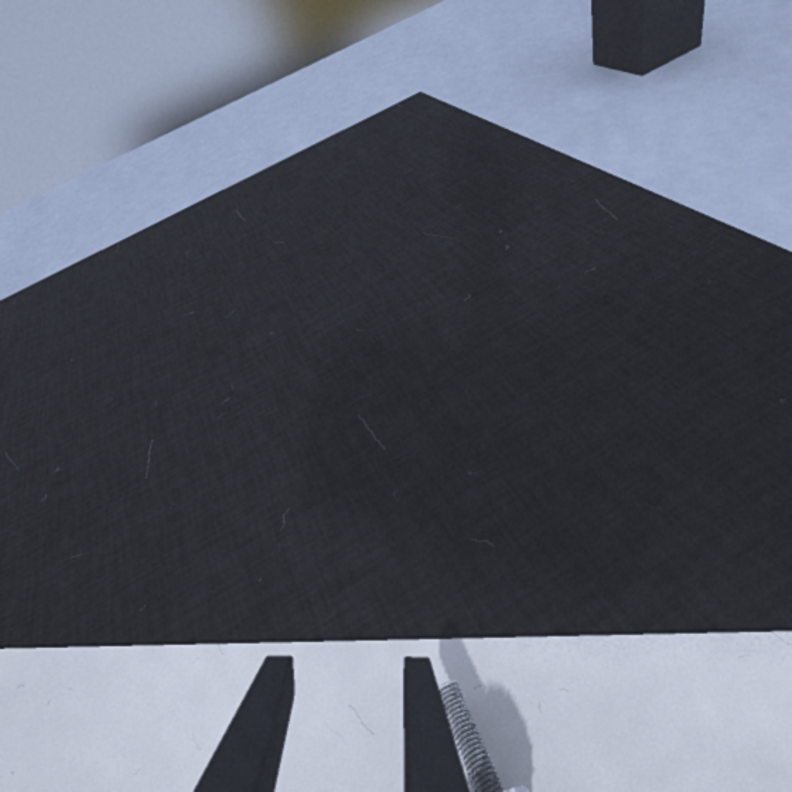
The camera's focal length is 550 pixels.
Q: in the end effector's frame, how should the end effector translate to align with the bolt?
3.1 cm right, 4.7 cm down
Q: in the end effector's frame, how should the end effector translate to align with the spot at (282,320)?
6.2 cm left, 3.1 cm up
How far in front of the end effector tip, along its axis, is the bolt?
about 2.3 cm
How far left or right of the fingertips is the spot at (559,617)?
6.4 cm right
